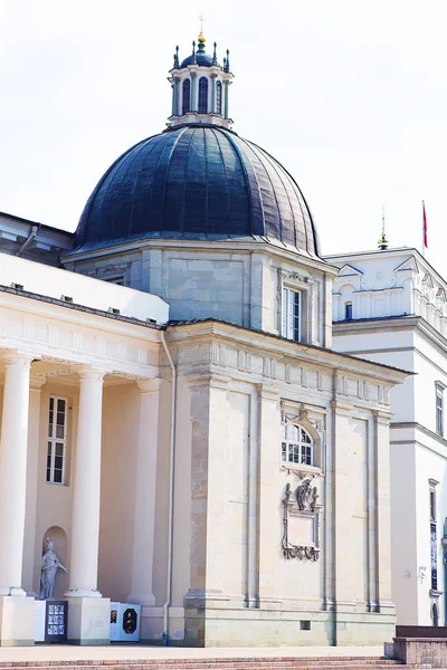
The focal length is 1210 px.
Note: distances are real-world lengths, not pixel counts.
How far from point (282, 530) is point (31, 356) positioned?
10168 mm

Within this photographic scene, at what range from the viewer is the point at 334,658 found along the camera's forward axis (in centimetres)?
3091

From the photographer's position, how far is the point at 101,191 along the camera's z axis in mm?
42812

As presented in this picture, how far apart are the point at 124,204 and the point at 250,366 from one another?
783cm

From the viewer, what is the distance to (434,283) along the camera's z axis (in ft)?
198

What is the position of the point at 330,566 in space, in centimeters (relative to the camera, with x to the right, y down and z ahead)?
(352, 766, 3988)

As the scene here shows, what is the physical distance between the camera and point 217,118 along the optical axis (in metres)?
44.7

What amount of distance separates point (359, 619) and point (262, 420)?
799 cm

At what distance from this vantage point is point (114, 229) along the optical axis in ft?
136

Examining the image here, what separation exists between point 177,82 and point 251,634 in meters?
20.9

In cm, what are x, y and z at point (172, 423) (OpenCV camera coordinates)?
(-155, 271, 3678)

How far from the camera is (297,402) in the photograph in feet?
130

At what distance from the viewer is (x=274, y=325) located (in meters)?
40.5

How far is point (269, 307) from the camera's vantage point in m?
40.4

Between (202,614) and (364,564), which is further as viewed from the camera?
(364,564)

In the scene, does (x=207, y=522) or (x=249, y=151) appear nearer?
(x=207, y=522)

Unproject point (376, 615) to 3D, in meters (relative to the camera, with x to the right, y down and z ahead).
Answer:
(5.19, 9.57, 41.12)

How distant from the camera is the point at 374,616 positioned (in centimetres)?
4109

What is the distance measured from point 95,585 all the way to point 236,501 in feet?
16.4

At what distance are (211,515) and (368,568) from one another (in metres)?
8.43
